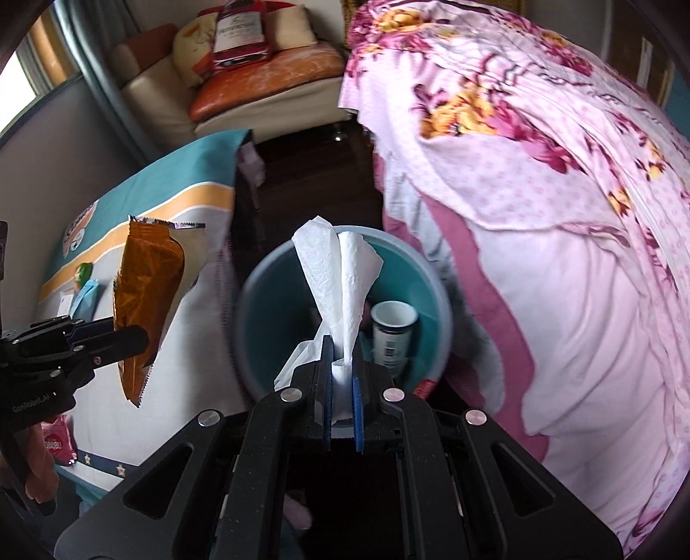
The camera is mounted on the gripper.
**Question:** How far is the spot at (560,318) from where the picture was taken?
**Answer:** 14.2 centimetres

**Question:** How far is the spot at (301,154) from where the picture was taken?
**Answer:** 114.3 centimetres

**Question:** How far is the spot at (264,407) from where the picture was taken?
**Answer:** 7.1 centimetres

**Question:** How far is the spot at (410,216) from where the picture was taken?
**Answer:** 44.0 centimetres

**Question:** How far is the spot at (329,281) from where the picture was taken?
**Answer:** 11.1 centimetres

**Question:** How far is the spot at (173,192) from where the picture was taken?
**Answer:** 33.6 centimetres

